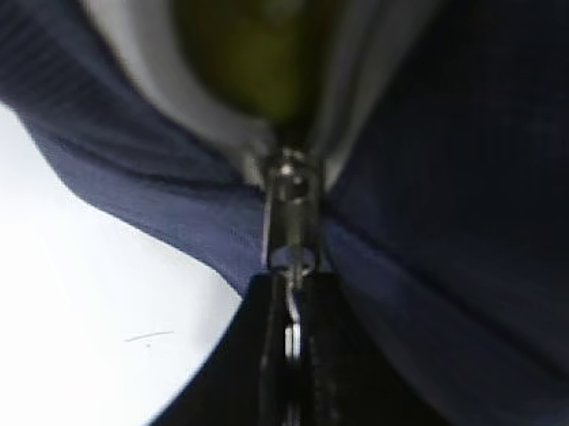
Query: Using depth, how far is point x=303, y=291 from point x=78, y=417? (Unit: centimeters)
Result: 11.8
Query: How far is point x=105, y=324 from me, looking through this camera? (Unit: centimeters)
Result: 20.5
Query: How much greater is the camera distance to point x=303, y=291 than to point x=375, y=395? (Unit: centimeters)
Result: 2.8
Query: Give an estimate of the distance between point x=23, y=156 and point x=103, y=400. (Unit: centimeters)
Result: 8.4
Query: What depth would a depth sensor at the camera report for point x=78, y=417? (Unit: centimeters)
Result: 19.7
